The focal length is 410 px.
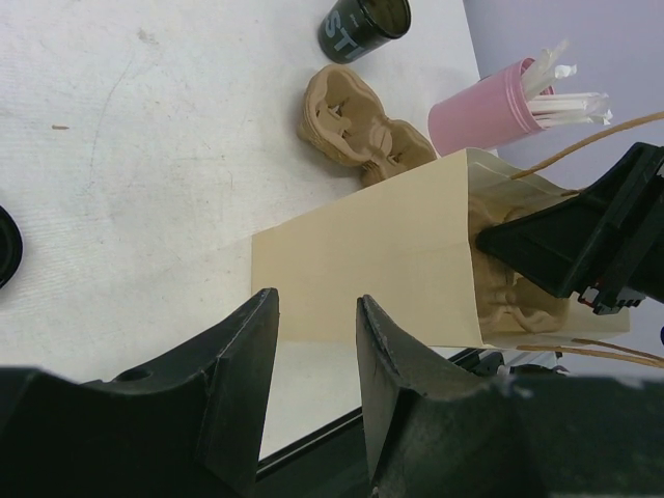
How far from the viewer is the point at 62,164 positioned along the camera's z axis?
34.6 centimetres

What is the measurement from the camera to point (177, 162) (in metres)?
0.41

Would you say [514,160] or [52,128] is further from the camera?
[514,160]

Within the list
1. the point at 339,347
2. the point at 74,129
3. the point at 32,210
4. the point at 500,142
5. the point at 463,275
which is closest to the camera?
the point at 463,275

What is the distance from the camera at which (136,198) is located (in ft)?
1.24

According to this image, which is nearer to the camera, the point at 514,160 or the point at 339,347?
the point at 339,347

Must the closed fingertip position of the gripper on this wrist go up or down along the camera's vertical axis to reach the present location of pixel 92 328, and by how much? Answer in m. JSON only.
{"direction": "down", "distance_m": 0.046}

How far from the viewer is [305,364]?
1.521 ft

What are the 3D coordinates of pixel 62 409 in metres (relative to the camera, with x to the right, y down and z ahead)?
(-0.025, 0.014, 0.037)

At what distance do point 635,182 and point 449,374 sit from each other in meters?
0.22

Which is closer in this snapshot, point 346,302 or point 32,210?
point 346,302

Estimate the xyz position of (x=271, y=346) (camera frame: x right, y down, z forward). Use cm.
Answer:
(-1.9, 3.0, 13.4)

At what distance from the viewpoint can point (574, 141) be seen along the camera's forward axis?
73.1cm

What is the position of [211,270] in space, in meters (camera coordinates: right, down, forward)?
(-0.120, 0.017, 0.413)

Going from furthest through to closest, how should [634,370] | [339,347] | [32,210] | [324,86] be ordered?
[634,370] > [339,347] > [324,86] > [32,210]

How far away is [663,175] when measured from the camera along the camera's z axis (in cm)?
22.5

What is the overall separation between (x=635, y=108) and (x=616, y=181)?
1.831ft

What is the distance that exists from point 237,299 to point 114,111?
214 mm

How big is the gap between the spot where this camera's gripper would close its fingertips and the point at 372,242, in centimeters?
13.6

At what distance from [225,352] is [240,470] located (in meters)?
0.03

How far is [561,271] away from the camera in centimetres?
26.6

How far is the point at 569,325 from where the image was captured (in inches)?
13.37

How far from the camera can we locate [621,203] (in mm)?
233

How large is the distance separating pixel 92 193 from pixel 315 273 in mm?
211

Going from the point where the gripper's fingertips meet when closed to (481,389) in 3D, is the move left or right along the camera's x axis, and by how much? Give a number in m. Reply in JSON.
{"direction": "right", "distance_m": 0.018}

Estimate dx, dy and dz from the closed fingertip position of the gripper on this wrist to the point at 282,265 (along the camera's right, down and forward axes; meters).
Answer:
(-0.039, -0.006, 0.231)

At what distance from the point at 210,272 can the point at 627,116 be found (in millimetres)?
705
